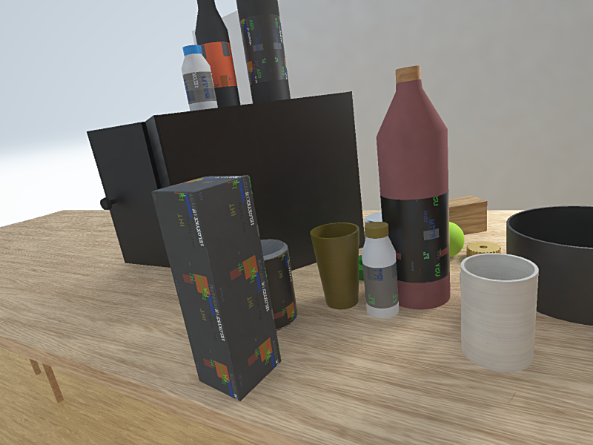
* **the bottle @ (379, 271) to the cup @ (338, 262) straight line (inches):** 2
* **the cup @ (338, 262) distance from viewpoint (inches):** 19
* **distance camera to the mug @ (499, 311) (inches):** 14
* **camera range to the point at (226, 366) (inches):** 14
* **the bottle @ (379, 271) depth from viewpoint (inches):** 18
* **the point at (232, 317) depth value (inches):** 14
